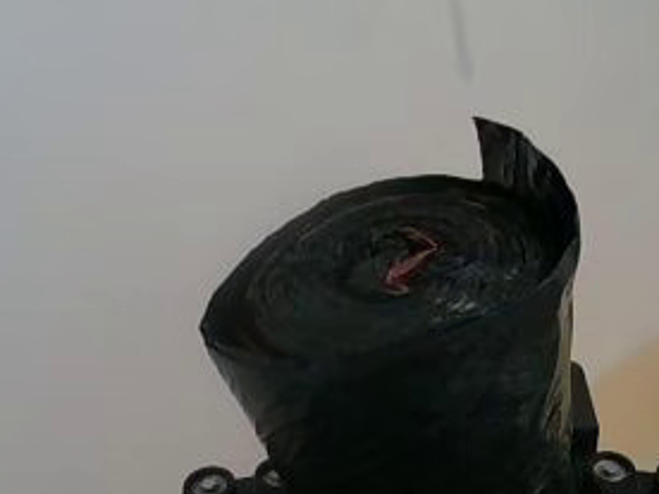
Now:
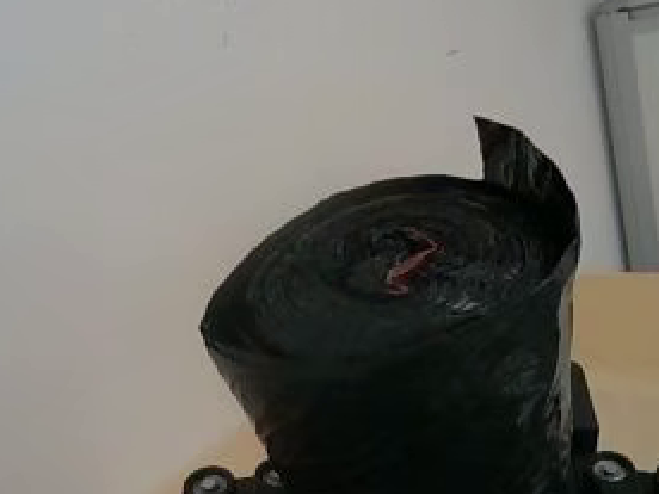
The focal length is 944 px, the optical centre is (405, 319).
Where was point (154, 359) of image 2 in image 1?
hidden
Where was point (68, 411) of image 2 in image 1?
hidden
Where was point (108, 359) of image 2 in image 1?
hidden
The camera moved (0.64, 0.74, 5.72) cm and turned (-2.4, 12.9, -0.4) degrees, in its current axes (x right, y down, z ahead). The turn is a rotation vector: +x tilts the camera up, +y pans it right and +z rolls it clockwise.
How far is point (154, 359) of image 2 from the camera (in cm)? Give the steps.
Match in image 1: hidden, so can't triangulate
Depth by eye ≈ 48.0 cm
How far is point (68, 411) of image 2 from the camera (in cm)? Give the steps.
Match in image 1: hidden, so can't triangulate
Depth by eye ≈ 43.5 cm
